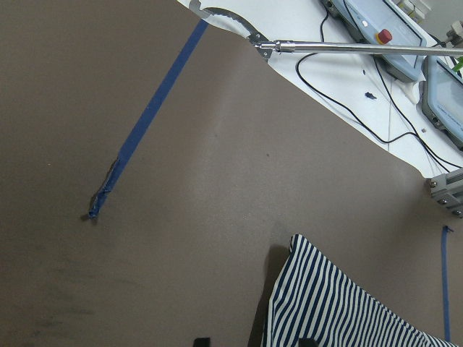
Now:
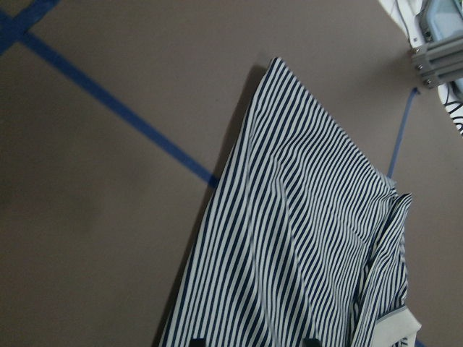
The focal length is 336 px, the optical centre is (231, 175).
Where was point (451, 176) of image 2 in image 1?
out of view
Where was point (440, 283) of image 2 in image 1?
out of view
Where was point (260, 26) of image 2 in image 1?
[246, 269]
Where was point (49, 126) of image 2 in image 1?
out of view
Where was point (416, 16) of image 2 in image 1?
[417, 105]
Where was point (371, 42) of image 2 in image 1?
[380, 201]
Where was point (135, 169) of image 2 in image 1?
out of view
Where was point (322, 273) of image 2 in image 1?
out of view
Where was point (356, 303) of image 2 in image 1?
out of view
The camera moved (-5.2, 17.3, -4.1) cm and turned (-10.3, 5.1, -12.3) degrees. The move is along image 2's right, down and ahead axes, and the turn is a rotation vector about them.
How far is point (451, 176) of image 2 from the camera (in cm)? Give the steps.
In image 1: out of view, so can't triangulate
Depth by eye ~ 57.3 cm
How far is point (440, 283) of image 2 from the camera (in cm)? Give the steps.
In image 1: out of view, so can't triangulate
Depth by eye ~ 51.0 cm
